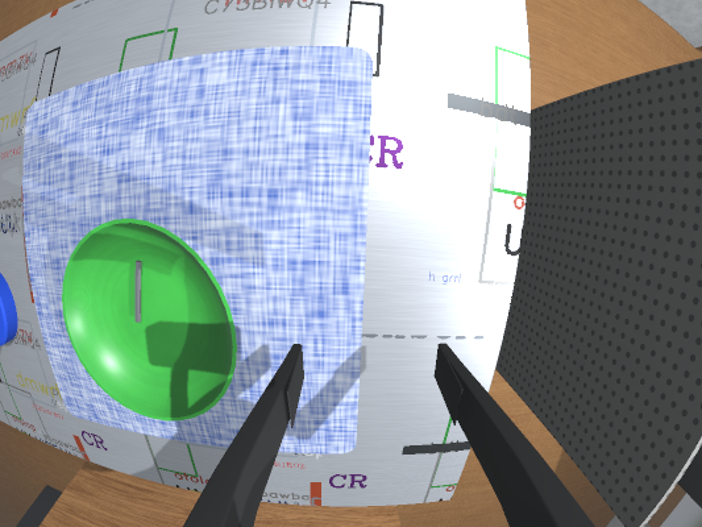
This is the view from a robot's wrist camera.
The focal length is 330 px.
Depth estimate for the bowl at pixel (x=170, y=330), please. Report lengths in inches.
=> The camera is 9.1 in from the bowl at pixel (x=170, y=330).
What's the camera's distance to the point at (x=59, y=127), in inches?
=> 7.6 in from the camera.
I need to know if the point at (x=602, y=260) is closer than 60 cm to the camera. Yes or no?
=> yes
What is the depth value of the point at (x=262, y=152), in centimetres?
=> The camera is 21.3 cm from the point at (x=262, y=152).
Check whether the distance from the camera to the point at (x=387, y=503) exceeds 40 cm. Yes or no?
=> no
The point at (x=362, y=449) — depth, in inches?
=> I'd say 10.6 in.
